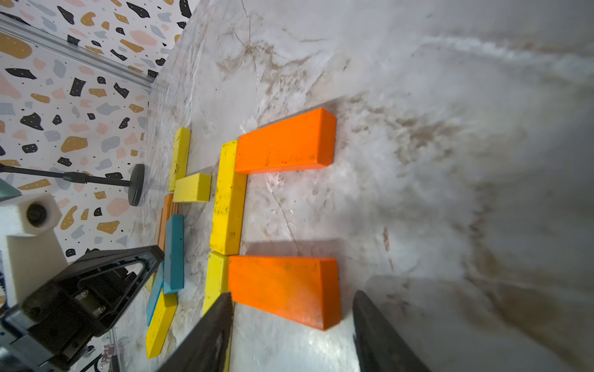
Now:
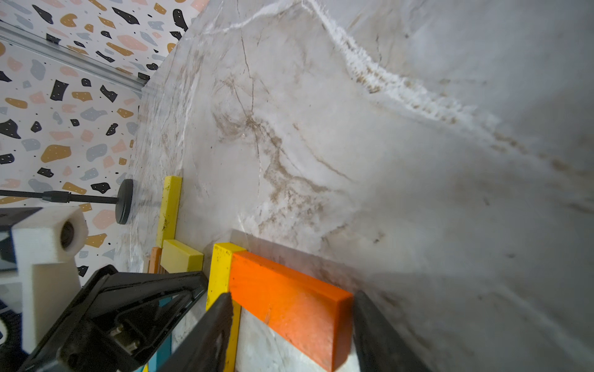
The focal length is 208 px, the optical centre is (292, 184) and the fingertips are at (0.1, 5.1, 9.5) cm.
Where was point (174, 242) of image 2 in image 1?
[185, 178]
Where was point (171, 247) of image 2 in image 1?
[183, 182]
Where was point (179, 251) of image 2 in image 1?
[190, 182]
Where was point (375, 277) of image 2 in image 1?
[345, 93]
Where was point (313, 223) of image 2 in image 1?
[299, 88]
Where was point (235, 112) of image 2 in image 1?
[235, 50]
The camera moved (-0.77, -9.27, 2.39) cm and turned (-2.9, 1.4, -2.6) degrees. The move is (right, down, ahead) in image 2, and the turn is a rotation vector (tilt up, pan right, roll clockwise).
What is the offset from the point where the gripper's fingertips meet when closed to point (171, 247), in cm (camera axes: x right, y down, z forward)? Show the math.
Same point in image 1: (183, 182)
Lens distortion: small
Corrected for the turn = (183, 182) rotated by (2.9, -1.4, 2.6) degrees = (177, 166)
Shift in y = 166 - 247 = -81 px
Pixels from centre = 166 - 184 = -18 px
Depth = (focal length · move down - pixels from centre · move ahead) / shift = (208 · (-9.27) - (-18) · 2.39) / (-81) = (-1928.16 - (-43.02)) / (-81) = -1885.14 / (-81) = 23.3 cm
Right of the camera ≈ -13.5 cm
Down from the camera ≈ 6.6 cm
Offset = (right, down, depth) - fingertips = (-13.5, 6.6, 23.3) - (0.1, 5.1, 9.5) = (-13.6, 1.5, 13.8) cm
Would closing now pinch that exact spot? no
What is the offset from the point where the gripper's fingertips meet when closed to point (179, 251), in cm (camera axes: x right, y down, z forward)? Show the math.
Same point in image 1: (190, 182)
Lens distortion: small
Corrected for the turn = (190, 182) rotated by (2.9, -1.4, 2.6) degrees = (184, 167)
Shift in y = 167 - 251 = -84 px
Pixels from centre = 167 - 184 = -17 px
Depth = (focal length · move down - pixels from centre · move ahead) / shift = (208 · (-9.27) - (-17) · 2.39) / (-84) = (-1928.16 - (-40.63)) / (-84) = -1887.53 / (-84) = 22.5 cm
Right of the camera ≈ -12.2 cm
Down from the camera ≈ 6.8 cm
Offset = (right, down, depth) - fingertips = (-12.2, 6.8, 22.5) - (0.1, 5.1, 9.5) = (-12.3, 1.7, 13.0) cm
Would closing now pinch that exact spot? no
